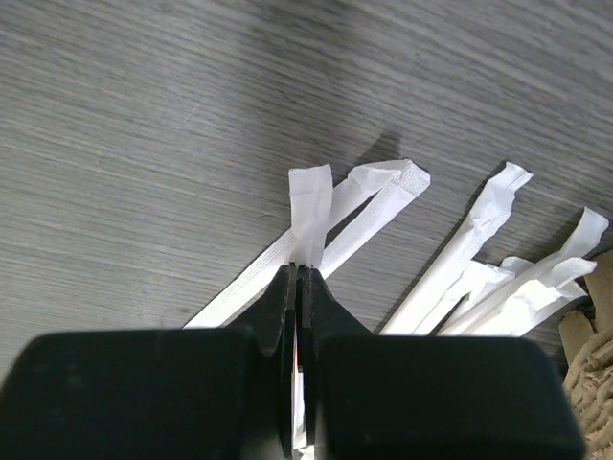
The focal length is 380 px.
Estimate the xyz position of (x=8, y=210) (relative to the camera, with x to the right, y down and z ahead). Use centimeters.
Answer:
(-11.0, -0.7, 13.6)

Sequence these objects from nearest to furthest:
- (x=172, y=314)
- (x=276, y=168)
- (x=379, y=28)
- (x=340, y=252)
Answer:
(x=379, y=28), (x=276, y=168), (x=340, y=252), (x=172, y=314)

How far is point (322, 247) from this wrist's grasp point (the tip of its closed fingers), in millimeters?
14

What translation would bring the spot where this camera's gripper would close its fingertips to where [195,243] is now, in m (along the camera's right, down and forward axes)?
(-0.042, -0.012, 0.002)

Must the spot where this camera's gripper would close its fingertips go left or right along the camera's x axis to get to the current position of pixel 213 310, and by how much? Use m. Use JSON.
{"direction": "left", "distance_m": 0.042}

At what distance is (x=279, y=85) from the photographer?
0.11 m

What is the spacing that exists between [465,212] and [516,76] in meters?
0.05

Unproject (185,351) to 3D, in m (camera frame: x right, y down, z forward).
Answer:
(-0.011, 0.011, 0.034)

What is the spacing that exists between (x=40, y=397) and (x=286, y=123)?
0.337ft

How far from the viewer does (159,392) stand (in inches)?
1.24

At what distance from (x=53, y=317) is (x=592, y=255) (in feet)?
0.82

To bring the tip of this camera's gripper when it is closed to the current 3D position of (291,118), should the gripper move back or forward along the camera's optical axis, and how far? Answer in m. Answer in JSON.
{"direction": "back", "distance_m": 0.030}

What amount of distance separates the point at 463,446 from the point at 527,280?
153 mm

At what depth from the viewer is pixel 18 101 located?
111 mm

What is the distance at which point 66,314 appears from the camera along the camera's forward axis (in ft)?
0.58

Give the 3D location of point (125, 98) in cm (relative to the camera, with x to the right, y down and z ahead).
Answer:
(-5.5, -4.0, 11.2)

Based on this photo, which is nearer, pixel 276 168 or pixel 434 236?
pixel 276 168

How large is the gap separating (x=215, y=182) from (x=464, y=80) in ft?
0.29

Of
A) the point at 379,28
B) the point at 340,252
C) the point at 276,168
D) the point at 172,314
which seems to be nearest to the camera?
the point at 379,28

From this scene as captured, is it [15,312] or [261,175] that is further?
[15,312]

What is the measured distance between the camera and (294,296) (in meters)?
0.12

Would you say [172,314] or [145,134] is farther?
[172,314]

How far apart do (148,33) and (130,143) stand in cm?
3.6

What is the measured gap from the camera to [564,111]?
4.81 inches

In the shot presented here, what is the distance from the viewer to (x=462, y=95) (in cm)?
11.7

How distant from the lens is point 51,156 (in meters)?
0.12

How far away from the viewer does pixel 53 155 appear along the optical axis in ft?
0.40
